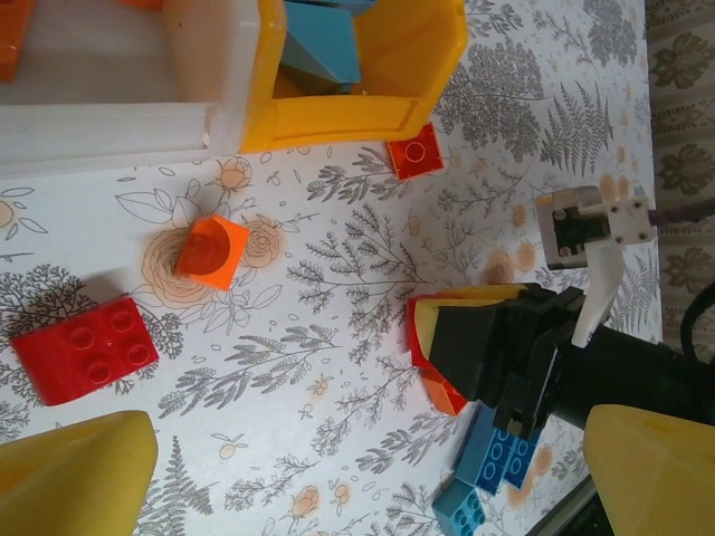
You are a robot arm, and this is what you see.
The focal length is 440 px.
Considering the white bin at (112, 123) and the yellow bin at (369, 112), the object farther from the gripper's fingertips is the yellow bin.
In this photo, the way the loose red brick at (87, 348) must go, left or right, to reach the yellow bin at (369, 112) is right.
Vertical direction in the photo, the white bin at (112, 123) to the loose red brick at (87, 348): down.
